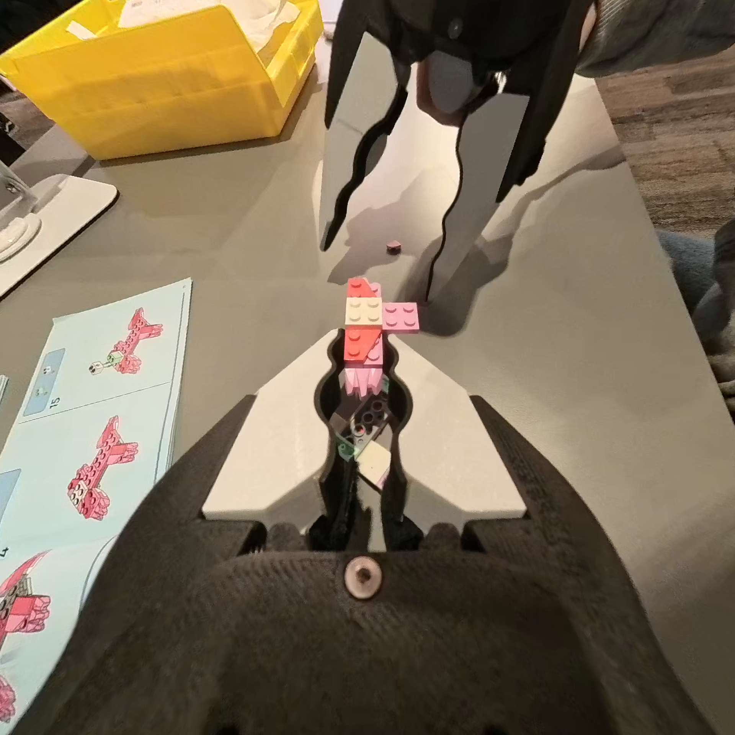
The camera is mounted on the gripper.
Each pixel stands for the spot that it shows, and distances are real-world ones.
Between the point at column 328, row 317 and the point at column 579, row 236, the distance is 17 centimeters.
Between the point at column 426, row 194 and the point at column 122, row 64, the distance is 32 centimeters.
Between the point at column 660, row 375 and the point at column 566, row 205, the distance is 14 centimeters.
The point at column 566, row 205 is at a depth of 22 centimeters.
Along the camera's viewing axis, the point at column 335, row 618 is 5 centimeters out.
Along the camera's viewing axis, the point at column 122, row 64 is 30 centimeters out.
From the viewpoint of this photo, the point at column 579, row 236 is 20 centimeters away.
